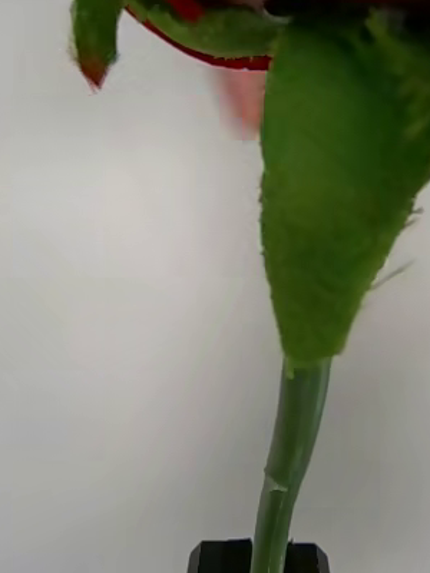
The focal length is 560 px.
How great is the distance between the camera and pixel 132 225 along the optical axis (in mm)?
337

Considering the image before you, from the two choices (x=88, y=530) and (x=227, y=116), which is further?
(x=227, y=116)

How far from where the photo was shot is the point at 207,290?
1.156ft

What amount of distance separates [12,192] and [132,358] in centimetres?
11.3

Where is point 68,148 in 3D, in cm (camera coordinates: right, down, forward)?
(-8.3, -7.9, 32.6)

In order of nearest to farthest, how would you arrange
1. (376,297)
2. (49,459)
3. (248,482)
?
(49,459), (248,482), (376,297)

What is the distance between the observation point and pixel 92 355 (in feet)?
1.060

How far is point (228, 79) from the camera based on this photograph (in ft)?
1.210

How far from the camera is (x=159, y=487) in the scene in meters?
0.332

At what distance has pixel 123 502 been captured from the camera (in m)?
0.323

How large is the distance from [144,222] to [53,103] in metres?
0.084

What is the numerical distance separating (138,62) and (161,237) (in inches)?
4.28

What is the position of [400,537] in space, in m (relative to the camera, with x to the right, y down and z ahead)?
(0.133, 0.181, 0.394)

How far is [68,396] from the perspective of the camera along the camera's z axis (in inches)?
12.46

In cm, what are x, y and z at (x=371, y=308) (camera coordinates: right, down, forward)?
(11.4, 1.6, 40.0)

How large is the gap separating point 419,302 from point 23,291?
278 millimetres

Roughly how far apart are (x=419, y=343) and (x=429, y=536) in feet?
0.469

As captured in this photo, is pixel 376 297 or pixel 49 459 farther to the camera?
pixel 376 297

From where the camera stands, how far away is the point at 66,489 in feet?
1.025

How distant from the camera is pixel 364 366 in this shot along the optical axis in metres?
0.393

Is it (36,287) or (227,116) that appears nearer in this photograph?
(36,287)

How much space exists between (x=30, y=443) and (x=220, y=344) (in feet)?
0.394

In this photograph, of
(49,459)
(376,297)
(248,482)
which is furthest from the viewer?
(376,297)
